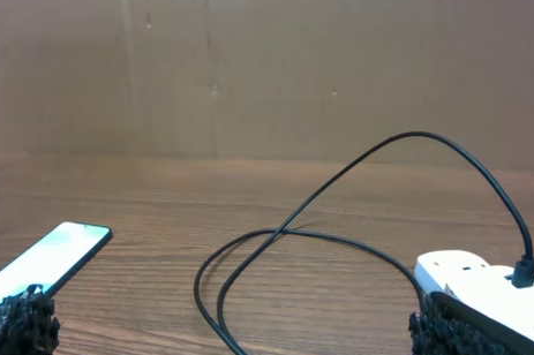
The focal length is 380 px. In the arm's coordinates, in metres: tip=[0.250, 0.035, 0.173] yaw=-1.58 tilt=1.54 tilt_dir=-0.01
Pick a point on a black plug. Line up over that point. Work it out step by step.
Black plug: pixel (525, 271)
Where the gripper would land: below the image
Error right in the image ≈ 0.197 m
Error up in the image ≈ 0.137 m
Image right, in the arm's axes = (cos(yaw), sin(yaw)) = (cos(-1.58), sin(-1.58)) = (-0.009, -1.000)
Image up, in the arm's axes = (-sin(yaw), cos(yaw)) = (1.000, -0.009)
Move = error right × image right + error up × image up = 0.197 × (-0.009, -1.000) + 0.137 × (1.000, -0.009) = (0.135, -0.198) m
Goal = tip + move = (0.250, 0.035) + (0.135, -0.198) = (0.385, -0.163) m
Distance to move = √(0.135² + (-0.198)²) = 0.240 m
Lined up before the move (within 0.02 m)? 0.240 ≥ 0.02, so no
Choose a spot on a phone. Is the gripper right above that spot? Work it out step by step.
Phone: pixel (49, 264)
Where the gripper would land: below the image
Error right in the image ≈ -0.213 m
Error up in the image ≈ 0.242 m
Image right, in the arm's axes = (cos(yaw), sin(yaw)) = (cos(-1.58), sin(-1.58)) = (-0.009, -1.000)
Image up, in the arm's axes = (-sin(yaw), cos(yaw)) = (1.000, -0.009)
Move = error right × image right + error up × image up = -0.213 × (-0.009, -1.000) + 0.242 × (1.000, -0.009) = (0.244, 0.211) m
Goal = tip + move = (0.250, 0.035) + (0.244, 0.211) = (0.494, 0.246) m
Distance to move = √(0.244² + 0.211²) = 0.323 m
Lined up (within 0.02 m)? 0.323 ≥ 0.02, so no
